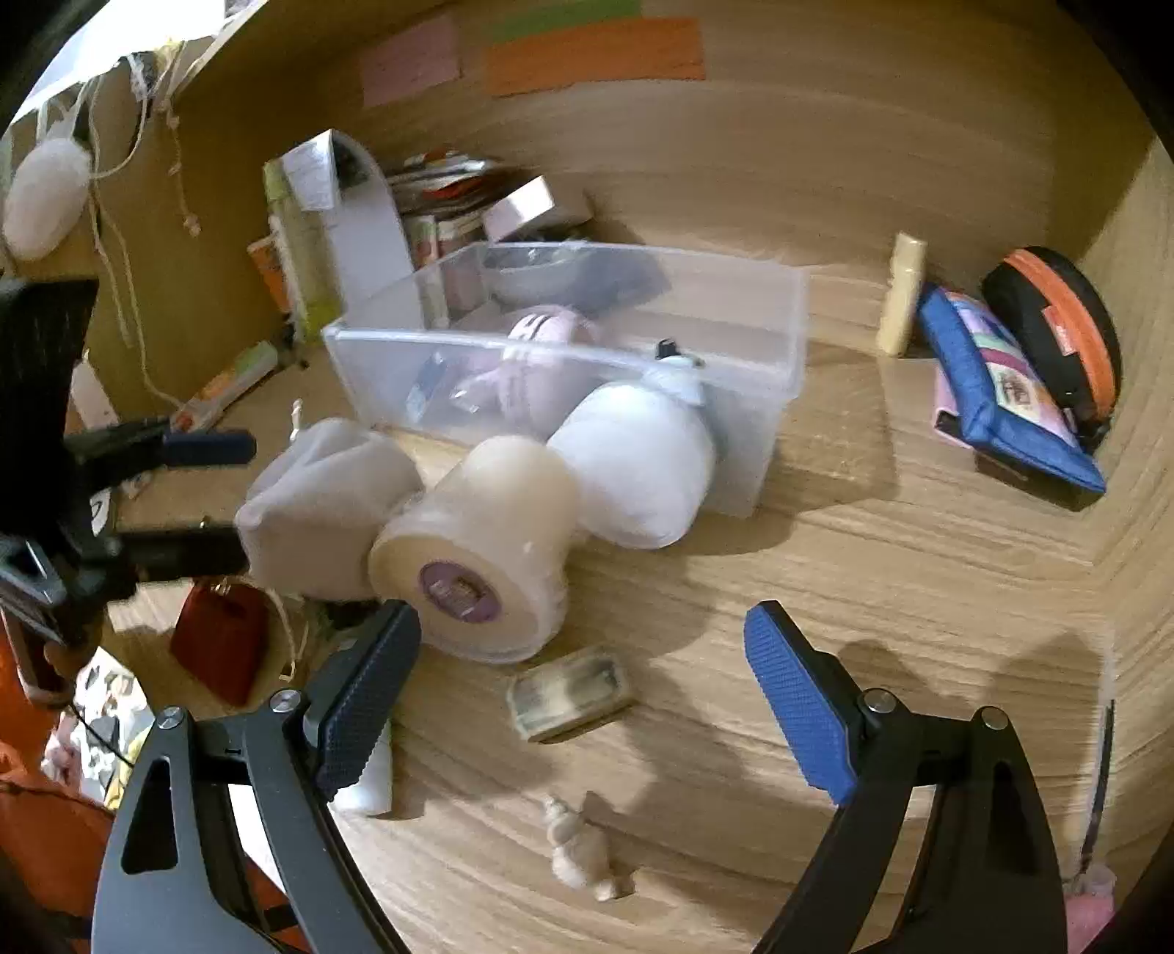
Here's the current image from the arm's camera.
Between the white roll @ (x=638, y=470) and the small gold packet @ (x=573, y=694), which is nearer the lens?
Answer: small gold packet
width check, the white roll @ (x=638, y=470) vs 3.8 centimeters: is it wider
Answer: yes
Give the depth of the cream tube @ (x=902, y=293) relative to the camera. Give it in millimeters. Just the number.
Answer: 255
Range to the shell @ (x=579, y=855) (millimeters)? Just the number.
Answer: 98
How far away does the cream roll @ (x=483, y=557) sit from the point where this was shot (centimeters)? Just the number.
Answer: 12.7
